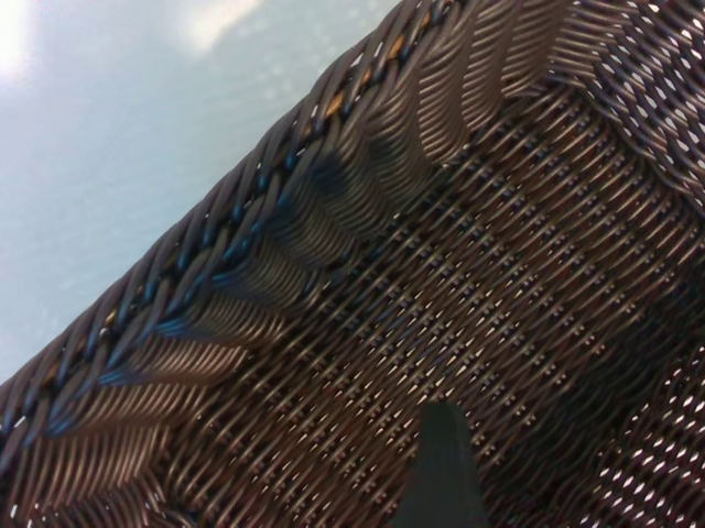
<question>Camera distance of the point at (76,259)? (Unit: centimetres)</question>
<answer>27.0 cm</answer>
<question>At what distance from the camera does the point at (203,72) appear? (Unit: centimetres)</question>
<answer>27.8 cm</answer>
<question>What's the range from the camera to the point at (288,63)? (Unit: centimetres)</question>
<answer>28.3 cm</answer>
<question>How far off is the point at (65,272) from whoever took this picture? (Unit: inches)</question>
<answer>10.6 in</answer>
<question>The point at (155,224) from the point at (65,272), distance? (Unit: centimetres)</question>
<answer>4.7 cm</answer>
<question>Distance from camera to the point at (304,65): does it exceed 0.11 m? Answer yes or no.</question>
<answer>yes</answer>
